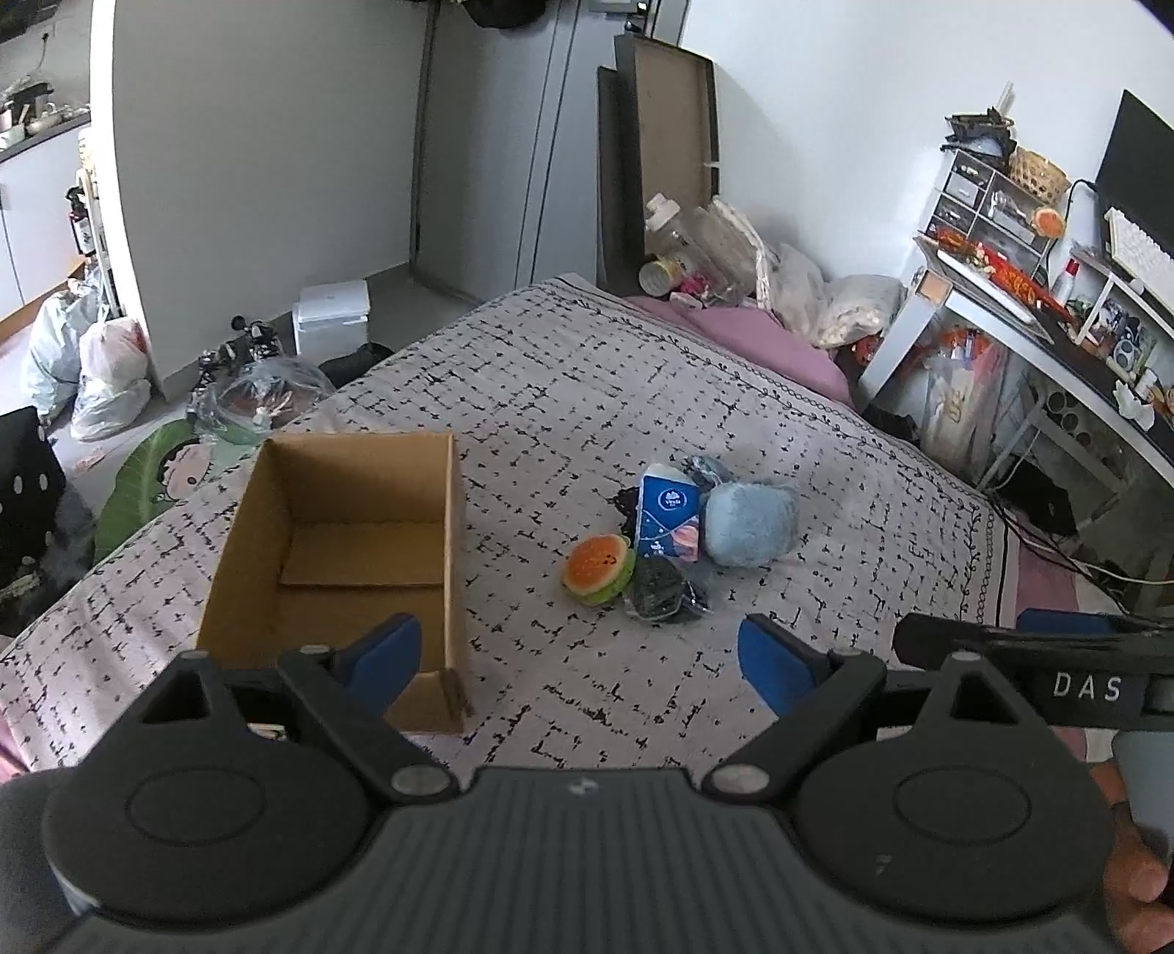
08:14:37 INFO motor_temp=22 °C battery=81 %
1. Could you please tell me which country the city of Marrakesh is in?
Marrakesh is in Morocco.
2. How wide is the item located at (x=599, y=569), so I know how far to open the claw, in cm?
5.1 centimetres
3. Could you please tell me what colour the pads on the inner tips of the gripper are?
They are blue.
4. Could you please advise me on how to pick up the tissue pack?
Please grip it gently by its sides so that the soft pack isn't crushed or torn.
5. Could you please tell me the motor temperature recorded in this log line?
22 °C
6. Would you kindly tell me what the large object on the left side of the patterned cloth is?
It is an open, empty cardboard box.
